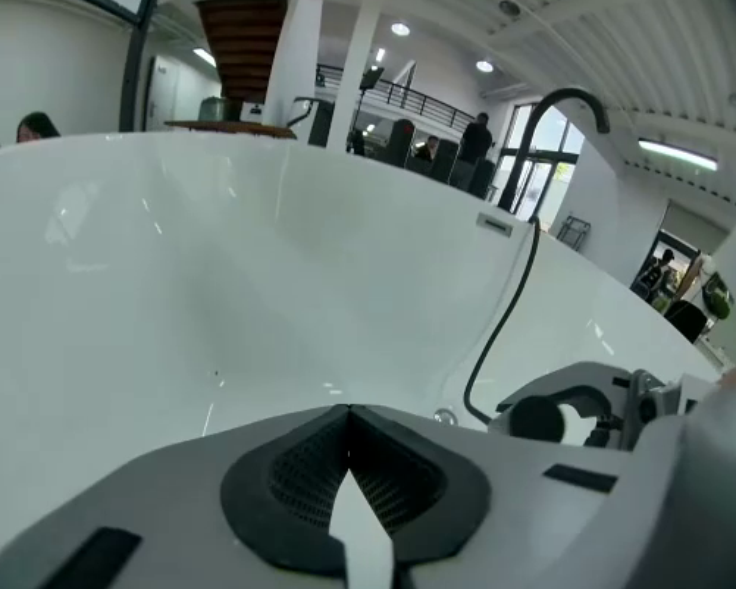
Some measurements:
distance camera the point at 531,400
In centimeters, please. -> ~15.2 cm
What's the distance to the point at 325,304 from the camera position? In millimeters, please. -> ~439 mm
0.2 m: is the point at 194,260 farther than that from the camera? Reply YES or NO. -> YES
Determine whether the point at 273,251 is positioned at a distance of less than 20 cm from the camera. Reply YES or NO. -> NO
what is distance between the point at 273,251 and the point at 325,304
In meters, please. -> ~0.144 m
